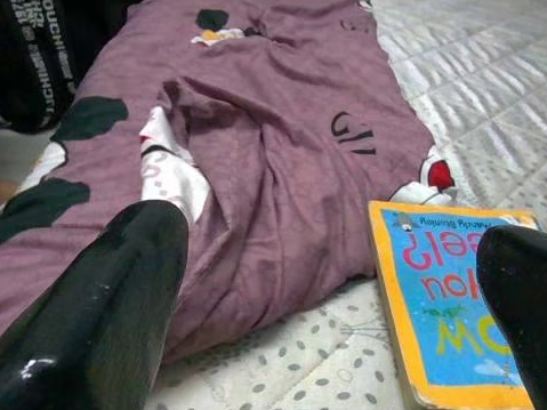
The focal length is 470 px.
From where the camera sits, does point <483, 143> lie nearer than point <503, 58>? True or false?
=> true
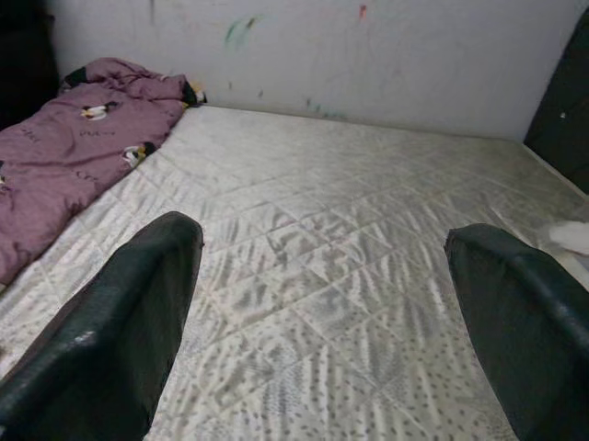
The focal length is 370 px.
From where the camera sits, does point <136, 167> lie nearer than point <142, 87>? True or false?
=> true
